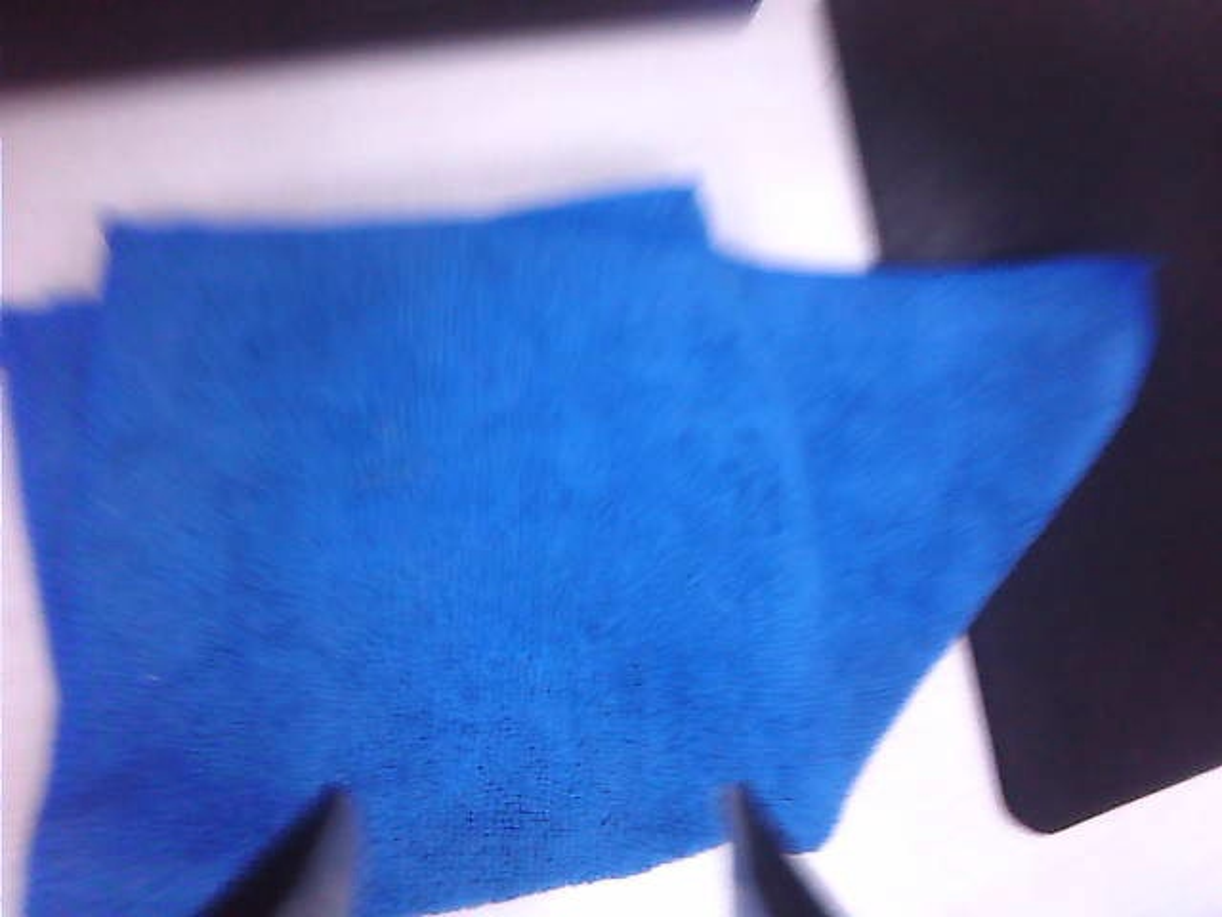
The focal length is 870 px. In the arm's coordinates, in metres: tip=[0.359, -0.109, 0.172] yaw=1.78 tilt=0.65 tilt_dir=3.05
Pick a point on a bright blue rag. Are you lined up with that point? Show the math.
Bright blue rag: at (545, 526)
Going straight down, the gripper lands at: (484, 641)
Gap right in the image ≈ 0.014 m
Gap up in the image ≈ 0.028 m
Image right, in the arm's axes = (cos(yaw), sin(yaw)) = (cos(1.78), sin(1.78)) = (-0.208, 0.978)
Image up, in the arm's axes = (-sin(yaw), cos(yaw)) = (-0.978, -0.208)
Move = gap right × image right + gap up × image up = 0.014 × (-0.208, 0.978) + 0.028 × (-0.978, -0.208) = (-0.030, 0.008) m
Goal = tip + move = (0.359, -0.109) + (-0.030, 0.008) = (0.329, -0.101) m
Distance to move = √((-0.030)² + 0.008²) = 0.031 m
Lined up (within 0.02 m)? 0.031 ≥ 0.02, so no
